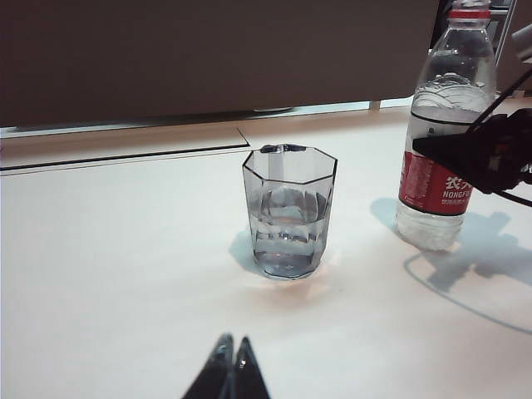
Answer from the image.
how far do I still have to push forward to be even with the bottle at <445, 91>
25.8 centimeters.
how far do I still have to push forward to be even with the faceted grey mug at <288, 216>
19.6 centimeters.
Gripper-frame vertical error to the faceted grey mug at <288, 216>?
8.0 centimeters down.
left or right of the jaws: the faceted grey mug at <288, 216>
Right.
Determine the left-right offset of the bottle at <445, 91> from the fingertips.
15.1 centimeters to the right.
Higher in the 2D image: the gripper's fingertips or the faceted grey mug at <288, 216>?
The faceted grey mug at <288, 216>.
